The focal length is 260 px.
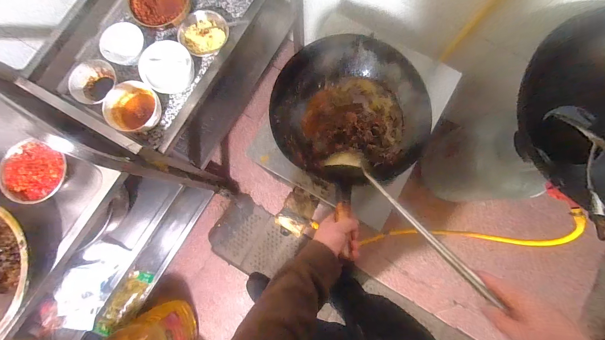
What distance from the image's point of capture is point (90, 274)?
2.691 ft

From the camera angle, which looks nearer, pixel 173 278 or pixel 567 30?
pixel 567 30

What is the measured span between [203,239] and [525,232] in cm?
162.4

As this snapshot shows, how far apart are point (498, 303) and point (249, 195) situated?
3.743ft

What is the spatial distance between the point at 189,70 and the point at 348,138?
0.506 m

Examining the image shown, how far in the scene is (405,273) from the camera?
1.302 metres

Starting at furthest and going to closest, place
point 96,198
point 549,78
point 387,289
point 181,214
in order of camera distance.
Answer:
1. point 387,289
2. point 181,214
3. point 549,78
4. point 96,198

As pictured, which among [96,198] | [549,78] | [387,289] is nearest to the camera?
[96,198]

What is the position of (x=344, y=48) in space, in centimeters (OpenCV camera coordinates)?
(11.1, -32.0, 68.6)

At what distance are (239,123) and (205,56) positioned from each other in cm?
58.7

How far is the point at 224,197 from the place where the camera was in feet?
4.378

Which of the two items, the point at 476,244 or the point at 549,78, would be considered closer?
the point at 549,78

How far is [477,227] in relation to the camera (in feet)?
4.154

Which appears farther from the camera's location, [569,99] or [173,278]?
[173,278]

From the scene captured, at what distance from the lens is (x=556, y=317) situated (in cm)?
118.7

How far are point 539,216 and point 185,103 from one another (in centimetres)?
168.3

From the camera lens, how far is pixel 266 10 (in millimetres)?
1008

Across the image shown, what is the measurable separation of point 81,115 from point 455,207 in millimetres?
1492

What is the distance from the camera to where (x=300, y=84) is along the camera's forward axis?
691mm

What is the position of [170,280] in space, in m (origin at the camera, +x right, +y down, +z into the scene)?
(-0.671, 0.560, 1.319)

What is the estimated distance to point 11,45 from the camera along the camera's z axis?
28.41 inches

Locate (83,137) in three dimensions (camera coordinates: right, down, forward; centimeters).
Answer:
(-68.8, -10.1, 81.5)

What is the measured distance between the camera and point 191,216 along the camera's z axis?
1199 millimetres
